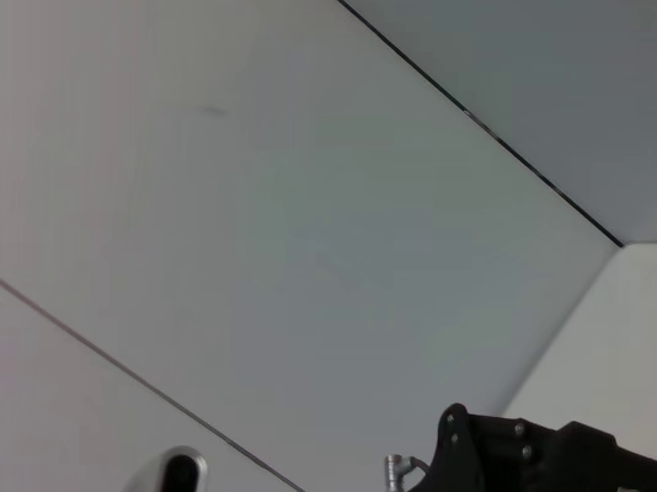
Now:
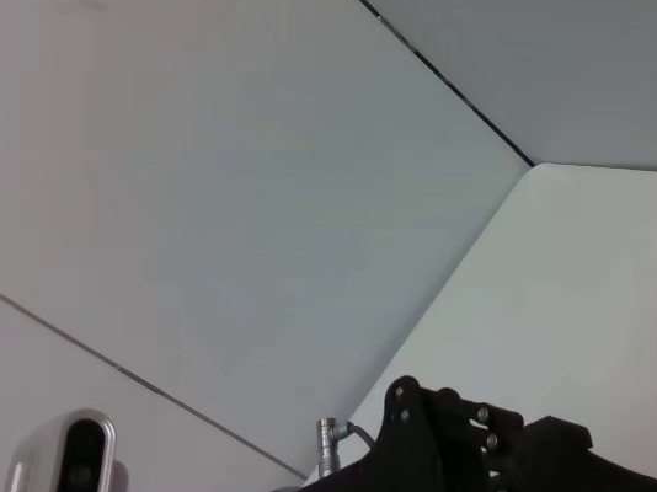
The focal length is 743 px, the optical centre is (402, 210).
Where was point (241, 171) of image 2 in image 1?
[341, 255]
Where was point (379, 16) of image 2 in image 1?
[465, 110]
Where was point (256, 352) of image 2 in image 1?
[355, 430]
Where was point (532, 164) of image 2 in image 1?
[621, 244]
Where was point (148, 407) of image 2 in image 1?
[254, 481]
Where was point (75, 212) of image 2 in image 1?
[196, 293]
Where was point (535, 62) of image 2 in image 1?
[613, 141]
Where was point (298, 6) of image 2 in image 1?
[392, 106]
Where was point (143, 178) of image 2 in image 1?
[255, 262]
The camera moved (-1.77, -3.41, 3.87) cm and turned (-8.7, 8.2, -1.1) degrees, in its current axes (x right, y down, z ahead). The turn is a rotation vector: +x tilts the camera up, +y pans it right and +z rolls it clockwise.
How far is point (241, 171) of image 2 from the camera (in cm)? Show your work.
Match in image 1: (341, 255)
Lens distortion: small
With the camera's turn undone = (341, 255) rotated by (8.7, -8.2, 1.1) degrees = (232, 139)
Parallax in y = 139 - 171 = -32 px
Pixels from centre = 139 - 210 = -71 px
Depth = (focal length * move down - pixels from centre * move ahead) / parallax = (743 * (-3.41) - (-71) * 3.87) / (-32) = (-2533.63 - (-274.77)) / (-32) = -2258.86 / (-32) = 70.6 cm
